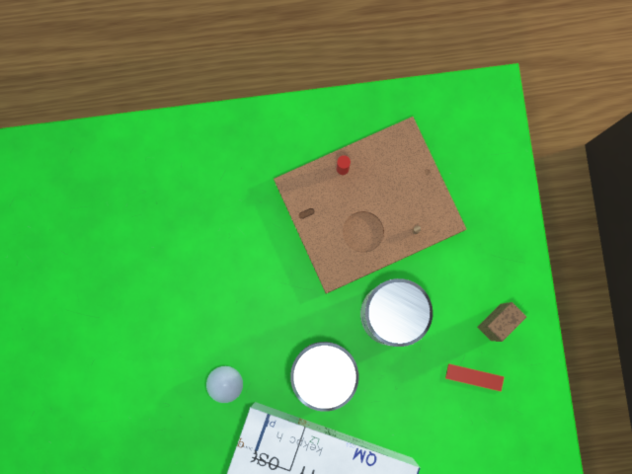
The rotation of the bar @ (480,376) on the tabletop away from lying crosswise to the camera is 13 degrees.
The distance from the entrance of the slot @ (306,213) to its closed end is 0.4 in.
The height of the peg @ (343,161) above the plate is 1.7 in.
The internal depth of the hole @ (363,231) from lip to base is 0.3 in.
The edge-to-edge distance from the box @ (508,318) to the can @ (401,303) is 2.7 in.
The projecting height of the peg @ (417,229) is 0.7 in.
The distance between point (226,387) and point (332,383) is 5.4 in.
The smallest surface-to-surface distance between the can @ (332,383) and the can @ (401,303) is 1.3 in.
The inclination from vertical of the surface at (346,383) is 90 degrees.
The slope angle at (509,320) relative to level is 0 degrees.
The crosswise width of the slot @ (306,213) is 0.3 in.
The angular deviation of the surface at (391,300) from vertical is 90 degrees.
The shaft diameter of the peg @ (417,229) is 0.3 in.
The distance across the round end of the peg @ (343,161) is 0.6 in.
